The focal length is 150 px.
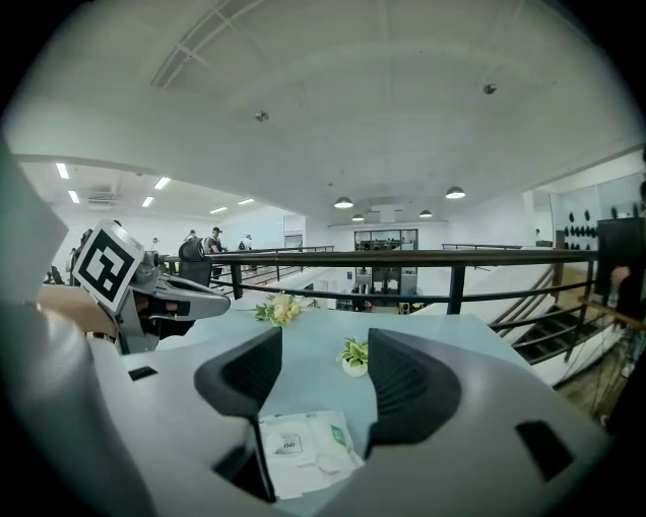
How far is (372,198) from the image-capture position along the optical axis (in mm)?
5778

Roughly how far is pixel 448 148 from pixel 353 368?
4.683 metres

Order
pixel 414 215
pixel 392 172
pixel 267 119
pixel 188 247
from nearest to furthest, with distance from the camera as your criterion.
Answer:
pixel 188 247
pixel 267 119
pixel 392 172
pixel 414 215

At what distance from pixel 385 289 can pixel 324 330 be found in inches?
291.54

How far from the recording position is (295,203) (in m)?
4.650

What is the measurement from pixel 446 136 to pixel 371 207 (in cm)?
389.5

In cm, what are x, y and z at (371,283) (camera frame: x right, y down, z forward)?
(239.5, 126.9, 737.2)

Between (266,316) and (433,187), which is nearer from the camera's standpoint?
(266,316)

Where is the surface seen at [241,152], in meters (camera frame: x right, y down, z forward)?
(-1.553, -1.995, 2.355)

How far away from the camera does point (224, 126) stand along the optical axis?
1737 mm

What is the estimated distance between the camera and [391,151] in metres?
3.130

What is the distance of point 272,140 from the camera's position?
2.626 meters

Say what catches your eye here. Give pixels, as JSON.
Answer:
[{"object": "pack", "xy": [304, 451]}]

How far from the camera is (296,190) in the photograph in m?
4.347

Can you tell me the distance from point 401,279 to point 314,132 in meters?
6.842

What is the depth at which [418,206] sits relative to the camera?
530.0cm

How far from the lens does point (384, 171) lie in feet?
13.146

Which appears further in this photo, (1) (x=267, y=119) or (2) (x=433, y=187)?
(2) (x=433, y=187)
